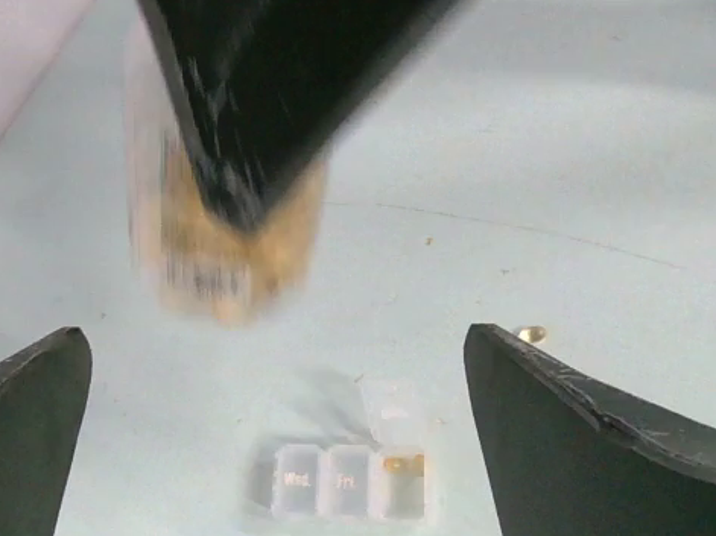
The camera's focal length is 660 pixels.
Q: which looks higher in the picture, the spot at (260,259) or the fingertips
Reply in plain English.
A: In the picture, the spot at (260,259) appears higher than the fingertips.
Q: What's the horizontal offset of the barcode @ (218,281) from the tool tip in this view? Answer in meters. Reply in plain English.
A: For the fingers to line up with the barcode @ (218,281), the hand should shift 0.015 meters left.
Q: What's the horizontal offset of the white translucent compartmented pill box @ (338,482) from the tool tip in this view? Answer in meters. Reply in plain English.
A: For the fingers to line up with the white translucent compartmented pill box @ (338,482), the hand should shift 0.033 meters right.
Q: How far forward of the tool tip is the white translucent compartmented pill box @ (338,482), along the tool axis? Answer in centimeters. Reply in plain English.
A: The axial distance from the jaws to the white translucent compartmented pill box @ (338,482) is 6.2 centimeters.
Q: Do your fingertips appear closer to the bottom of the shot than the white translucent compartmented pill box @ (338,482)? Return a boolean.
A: False.
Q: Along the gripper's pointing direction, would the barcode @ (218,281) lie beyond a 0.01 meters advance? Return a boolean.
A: True
